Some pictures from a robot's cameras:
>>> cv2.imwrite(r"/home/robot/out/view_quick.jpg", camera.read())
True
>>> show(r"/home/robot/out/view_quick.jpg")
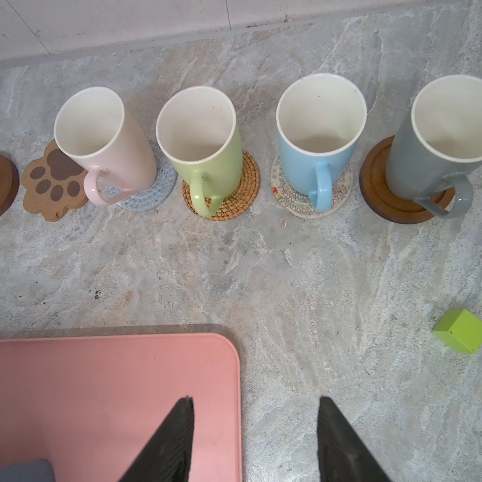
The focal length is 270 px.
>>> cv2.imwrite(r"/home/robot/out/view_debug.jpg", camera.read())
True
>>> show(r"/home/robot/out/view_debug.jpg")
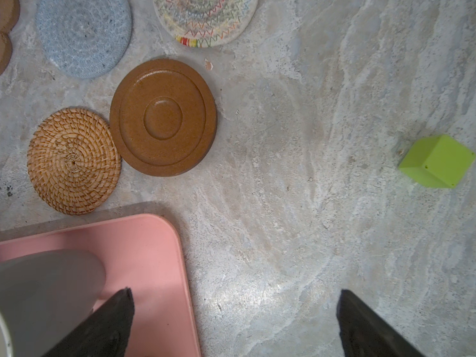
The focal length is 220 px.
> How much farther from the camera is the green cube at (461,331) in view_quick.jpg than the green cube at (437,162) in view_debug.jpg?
101 millimetres.
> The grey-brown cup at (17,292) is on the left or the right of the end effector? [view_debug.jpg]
Left.
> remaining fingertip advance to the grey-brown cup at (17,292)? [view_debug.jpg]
34 millimetres.
